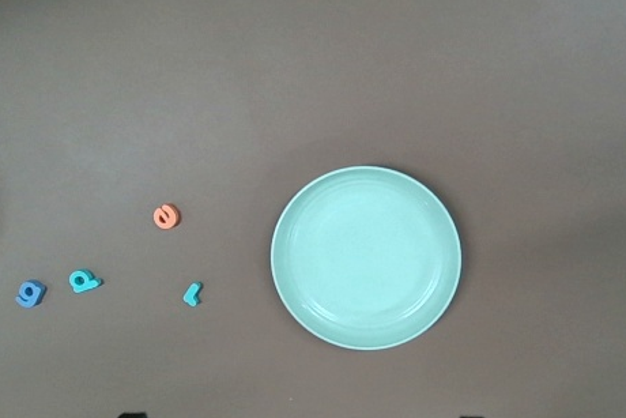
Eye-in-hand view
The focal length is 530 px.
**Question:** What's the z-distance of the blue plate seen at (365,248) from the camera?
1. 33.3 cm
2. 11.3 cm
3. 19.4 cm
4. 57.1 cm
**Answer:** 4

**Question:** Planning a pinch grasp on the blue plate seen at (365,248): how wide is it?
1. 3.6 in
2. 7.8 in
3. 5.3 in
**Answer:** 2

